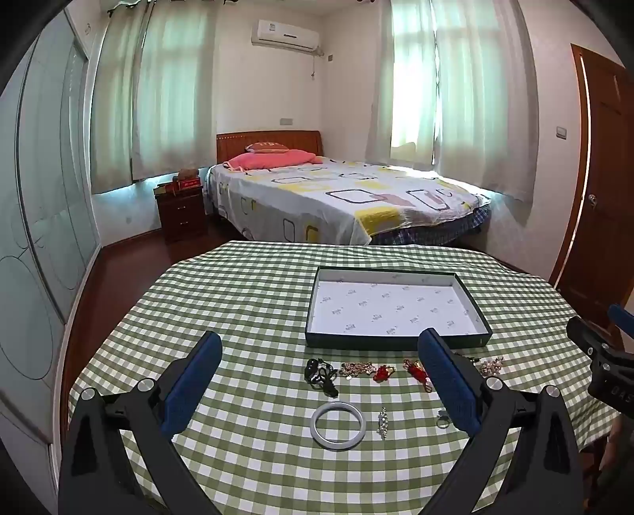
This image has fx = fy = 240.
Give a pixel on any box, and its distance along the optical axis in feet.
(396, 342), 1 foot
